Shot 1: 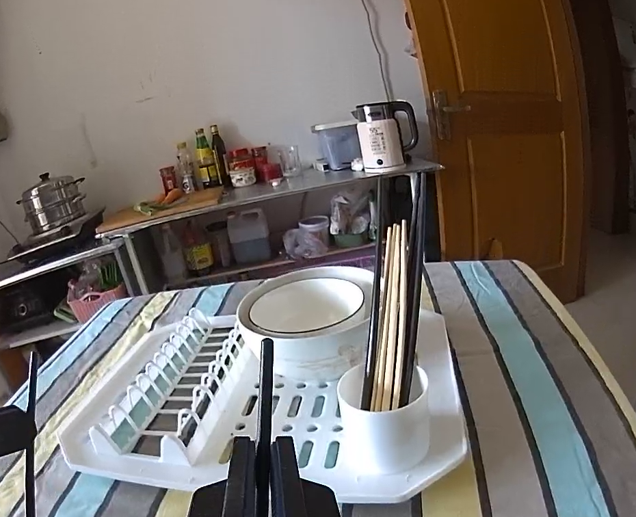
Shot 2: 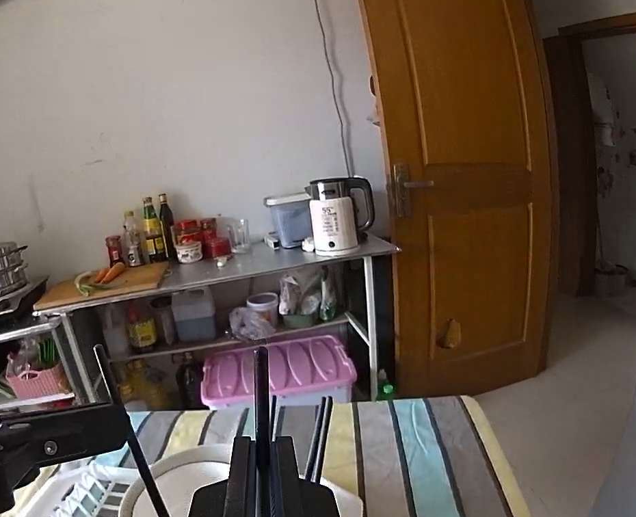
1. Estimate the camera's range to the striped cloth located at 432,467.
0.43m
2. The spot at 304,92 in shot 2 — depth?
1.66m
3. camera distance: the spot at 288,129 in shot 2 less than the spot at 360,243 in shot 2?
no
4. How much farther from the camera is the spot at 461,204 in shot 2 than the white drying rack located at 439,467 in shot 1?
1.23m
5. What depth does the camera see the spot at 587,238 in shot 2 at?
2.70m
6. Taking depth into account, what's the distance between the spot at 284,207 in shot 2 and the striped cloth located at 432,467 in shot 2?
1.19m
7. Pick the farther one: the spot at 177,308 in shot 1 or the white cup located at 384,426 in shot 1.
the spot at 177,308 in shot 1
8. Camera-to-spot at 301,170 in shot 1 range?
1.75m
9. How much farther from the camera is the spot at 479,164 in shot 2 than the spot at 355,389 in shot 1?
1.18m
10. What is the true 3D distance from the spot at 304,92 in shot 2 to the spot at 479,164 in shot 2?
0.74m
